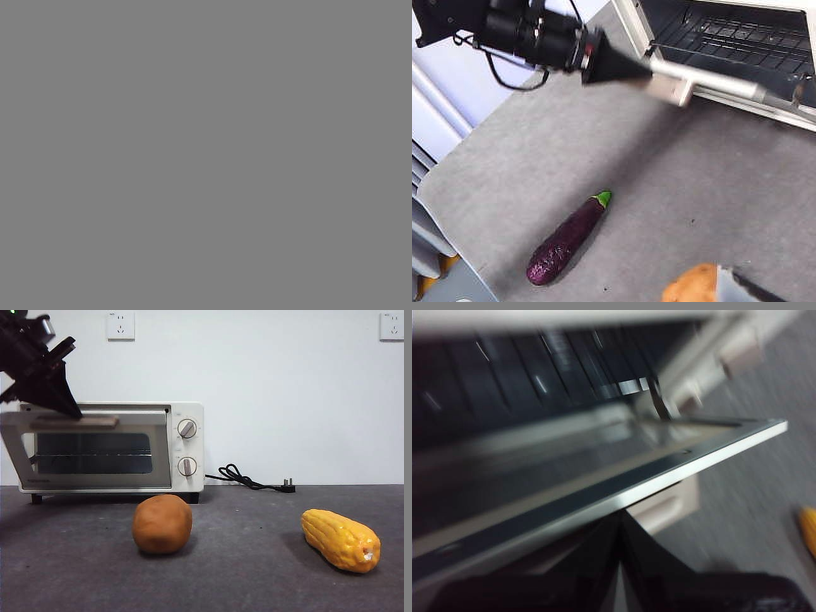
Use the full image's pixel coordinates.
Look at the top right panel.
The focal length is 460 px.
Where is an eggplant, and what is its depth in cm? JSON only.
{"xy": [568, 241], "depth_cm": 62.3}
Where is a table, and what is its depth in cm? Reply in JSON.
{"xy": [675, 190], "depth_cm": 62.5}
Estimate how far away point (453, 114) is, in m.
1.537
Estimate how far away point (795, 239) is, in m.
0.507
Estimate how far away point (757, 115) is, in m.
0.633
